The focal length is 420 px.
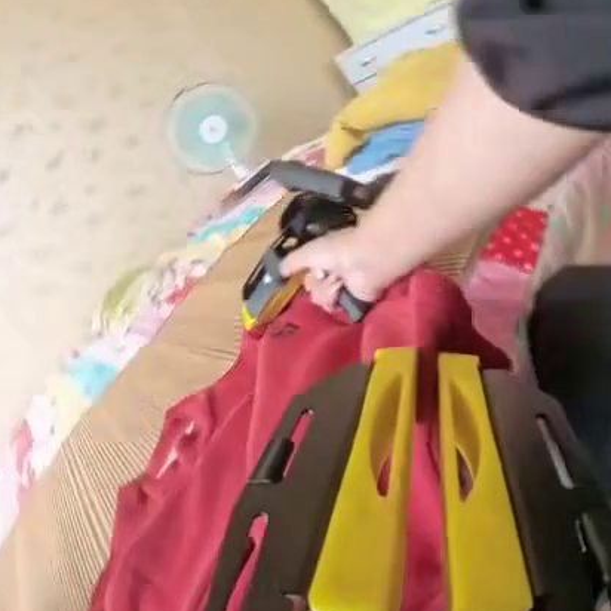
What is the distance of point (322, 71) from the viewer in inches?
114.94

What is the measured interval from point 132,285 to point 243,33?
186.0 centimetres

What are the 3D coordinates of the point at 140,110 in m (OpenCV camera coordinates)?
(-1.010, -1.122, 2.292)

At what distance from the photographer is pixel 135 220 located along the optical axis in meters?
2.33

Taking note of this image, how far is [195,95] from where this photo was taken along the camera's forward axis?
2.07m

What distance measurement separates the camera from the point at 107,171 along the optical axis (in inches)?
87.71

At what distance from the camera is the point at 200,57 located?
96.55 inches

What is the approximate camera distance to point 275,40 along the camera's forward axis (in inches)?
106.40

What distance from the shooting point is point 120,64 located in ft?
7.22

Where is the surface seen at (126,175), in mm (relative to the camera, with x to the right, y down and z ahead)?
(-1033, -730, 2286)

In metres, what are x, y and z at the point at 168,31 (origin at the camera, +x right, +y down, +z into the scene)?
(-0.949, -1.677, 2.320)

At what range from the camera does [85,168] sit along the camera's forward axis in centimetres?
216.0

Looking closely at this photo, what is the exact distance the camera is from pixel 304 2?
2.80 metres
